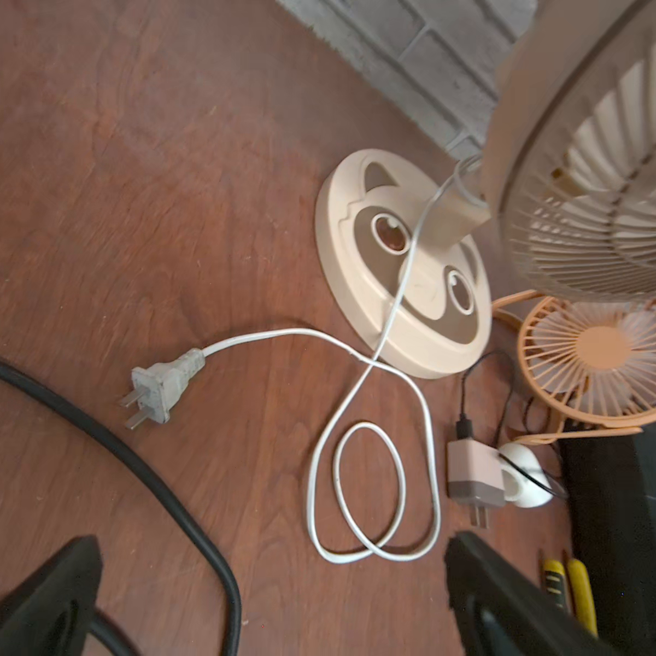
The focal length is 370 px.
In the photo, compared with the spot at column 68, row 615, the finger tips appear higher.
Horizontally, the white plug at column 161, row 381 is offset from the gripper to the left.
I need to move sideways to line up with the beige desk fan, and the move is 16.9cm to the right.
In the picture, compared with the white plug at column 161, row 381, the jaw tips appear lower.
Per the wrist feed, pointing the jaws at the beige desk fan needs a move up.
